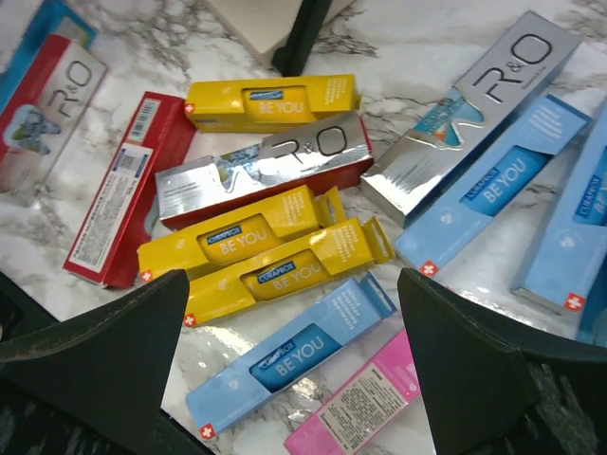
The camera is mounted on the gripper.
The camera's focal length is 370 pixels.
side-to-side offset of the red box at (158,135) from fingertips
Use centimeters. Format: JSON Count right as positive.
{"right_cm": -12.9}
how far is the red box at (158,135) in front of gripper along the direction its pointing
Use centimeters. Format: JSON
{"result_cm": 20.8}
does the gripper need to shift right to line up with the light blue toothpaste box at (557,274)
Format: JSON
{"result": true}
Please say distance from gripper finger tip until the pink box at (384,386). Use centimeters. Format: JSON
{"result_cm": 14.6}
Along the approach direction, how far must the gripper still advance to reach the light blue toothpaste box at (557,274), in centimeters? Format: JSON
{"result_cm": 5.1}
